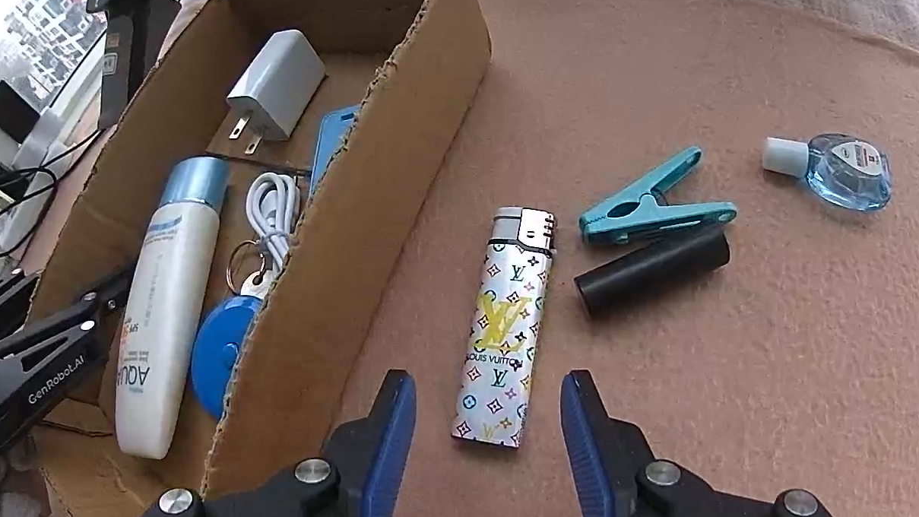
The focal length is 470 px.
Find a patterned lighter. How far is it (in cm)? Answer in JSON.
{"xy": [504, 328], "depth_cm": 14.8}
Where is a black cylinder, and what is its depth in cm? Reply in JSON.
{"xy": [652, 271], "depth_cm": 14.1}
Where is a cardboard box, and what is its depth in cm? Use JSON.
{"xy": [439, 61], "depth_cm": 15.7}
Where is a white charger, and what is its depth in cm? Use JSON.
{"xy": [276, 88], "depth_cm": 19.2}
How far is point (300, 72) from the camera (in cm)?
20.4
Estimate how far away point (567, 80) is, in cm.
19.3
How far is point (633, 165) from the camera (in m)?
0.170
